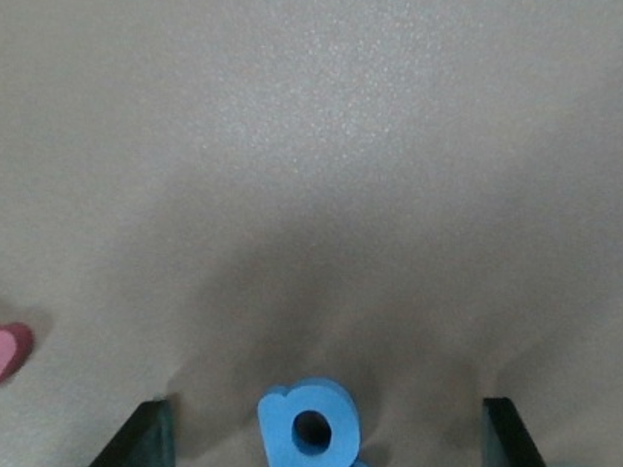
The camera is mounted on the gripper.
> At what distance from the camera does the small blue foam letter near 312,447 appear?
Roughly 154 mm from the viewpoint.
> At what distance from the camera does pixel 290,266 appear?
Roughly 152 mm from the viewpoint.
> At what distance from the camera does pixel 248,74 appear?
Roughly 148 mm from the viewpoint.
> At what distance from the camera does pixel 431,40 appear?
Roughly 143 mm from the viewpoint.
